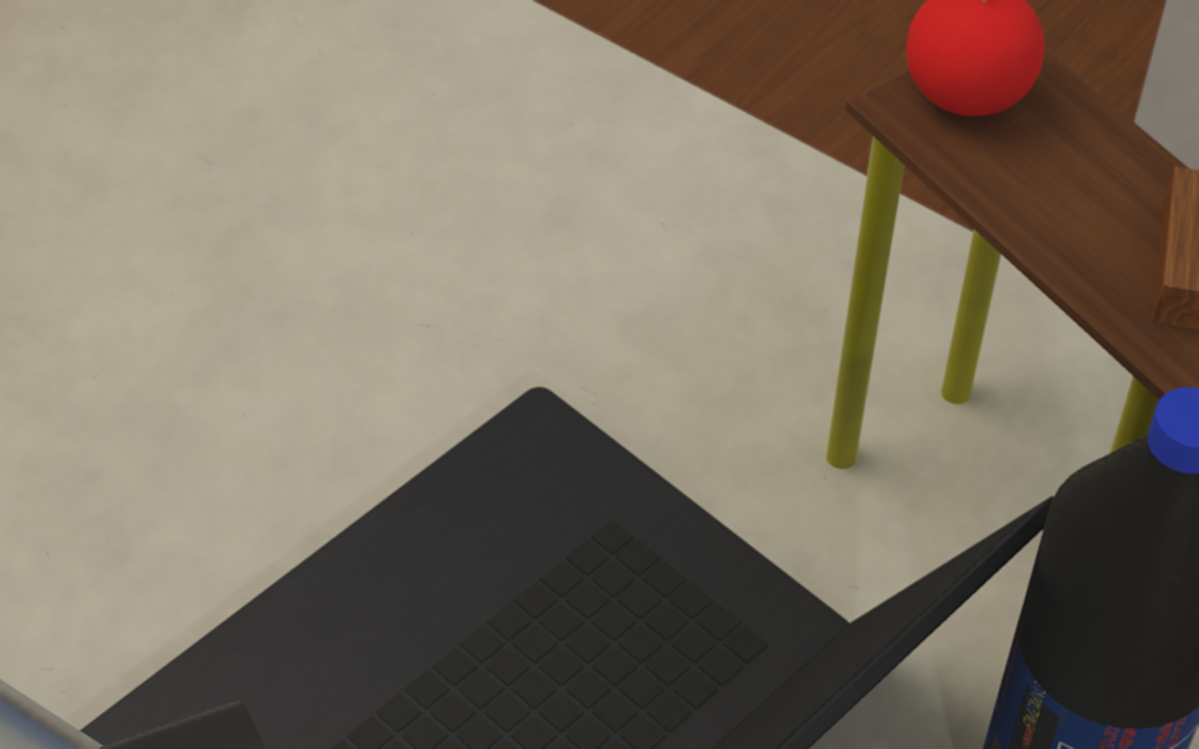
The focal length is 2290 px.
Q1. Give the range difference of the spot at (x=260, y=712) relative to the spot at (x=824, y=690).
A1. roughly 16.7 cm

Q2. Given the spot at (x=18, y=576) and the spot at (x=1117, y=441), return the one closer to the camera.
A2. the spot at (x=1117, y=441)

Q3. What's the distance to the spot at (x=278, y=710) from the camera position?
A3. roughly 113.9 cm

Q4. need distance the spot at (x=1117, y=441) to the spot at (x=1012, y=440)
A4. roughly 26.0 cm

